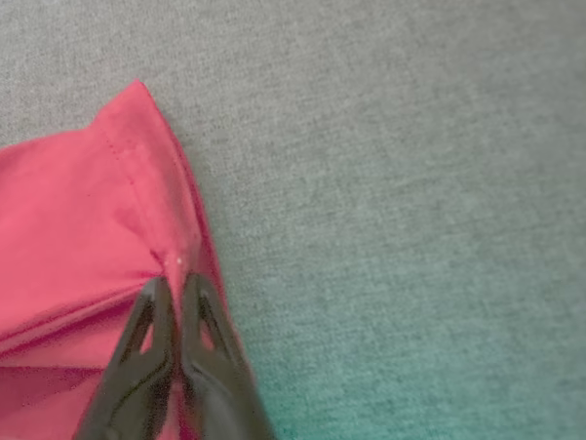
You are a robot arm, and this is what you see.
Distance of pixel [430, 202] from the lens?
Roughly 5.3 inches from the viewpoint.
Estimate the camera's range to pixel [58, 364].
4.5 inches, roughly.
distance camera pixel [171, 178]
5.4 inches from the camera.
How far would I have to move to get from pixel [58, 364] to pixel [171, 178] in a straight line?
2.4 inches or so.
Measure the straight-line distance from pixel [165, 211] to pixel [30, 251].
1.7 inches
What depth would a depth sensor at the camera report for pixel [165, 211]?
Roughly 5.0 inches.
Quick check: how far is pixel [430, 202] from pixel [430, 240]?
It comes to 0.4 inches.
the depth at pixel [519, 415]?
That's 4.4 inches.
